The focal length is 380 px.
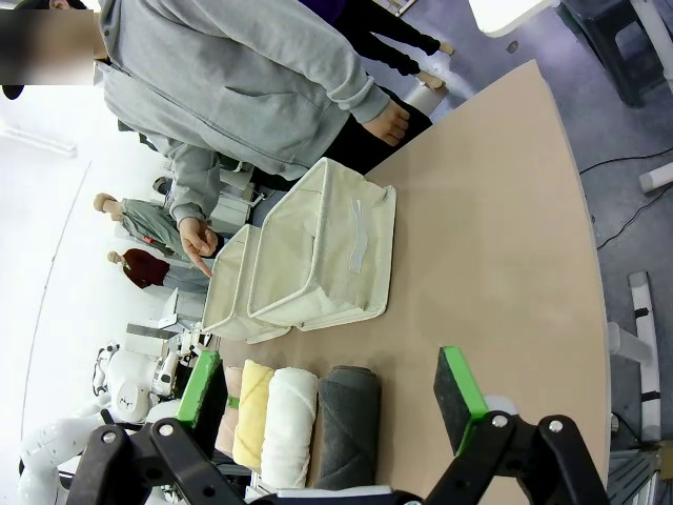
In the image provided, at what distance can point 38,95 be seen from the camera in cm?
412.6

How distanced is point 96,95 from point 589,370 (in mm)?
6800

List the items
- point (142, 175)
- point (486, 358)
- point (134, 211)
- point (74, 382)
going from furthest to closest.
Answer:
1. point (142, 175)
2. point (74, 382)
3. point (134, 211)
4. point (486, 358)

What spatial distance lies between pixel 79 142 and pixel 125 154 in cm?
84.7

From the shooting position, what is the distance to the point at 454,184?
498mm

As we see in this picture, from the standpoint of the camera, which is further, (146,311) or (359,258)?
(146,311)

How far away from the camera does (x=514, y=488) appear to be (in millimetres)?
292

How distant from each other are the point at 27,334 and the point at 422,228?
5.175m

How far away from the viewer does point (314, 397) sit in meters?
0.622

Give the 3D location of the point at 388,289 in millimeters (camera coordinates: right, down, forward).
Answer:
(75, 43, 553)

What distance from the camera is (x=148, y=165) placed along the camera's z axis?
5.879 metres

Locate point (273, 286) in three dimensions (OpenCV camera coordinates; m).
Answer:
(-0.127, 0.052, 0.751)

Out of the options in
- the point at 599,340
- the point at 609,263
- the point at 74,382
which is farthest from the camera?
the point at 74,382

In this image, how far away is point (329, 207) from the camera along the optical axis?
53.3cm

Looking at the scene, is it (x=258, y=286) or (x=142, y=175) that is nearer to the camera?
(x=258, y=286)

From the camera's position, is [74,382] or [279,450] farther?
[74,382]

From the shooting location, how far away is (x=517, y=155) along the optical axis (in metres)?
0.413

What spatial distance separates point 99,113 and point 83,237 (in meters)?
2.028

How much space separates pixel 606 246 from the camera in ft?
3.156

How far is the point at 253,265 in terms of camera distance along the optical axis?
30.51 inches

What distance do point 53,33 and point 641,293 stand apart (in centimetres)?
145.5

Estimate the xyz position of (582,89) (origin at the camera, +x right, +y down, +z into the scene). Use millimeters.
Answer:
(924, -644, 1130)

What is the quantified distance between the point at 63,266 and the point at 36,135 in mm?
2259
